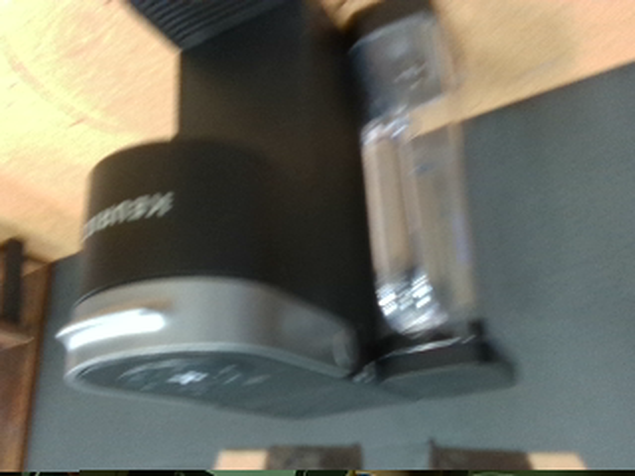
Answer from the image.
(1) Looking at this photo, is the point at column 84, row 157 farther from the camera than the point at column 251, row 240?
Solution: Yes.
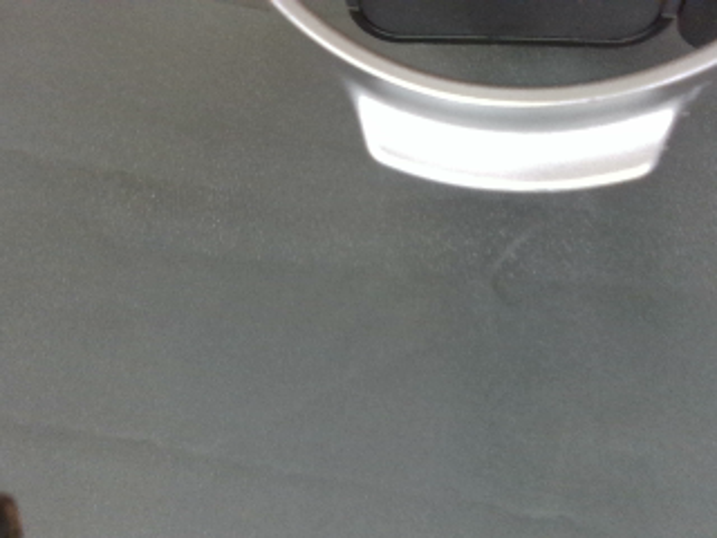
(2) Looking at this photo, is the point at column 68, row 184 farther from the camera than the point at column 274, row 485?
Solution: Yes.
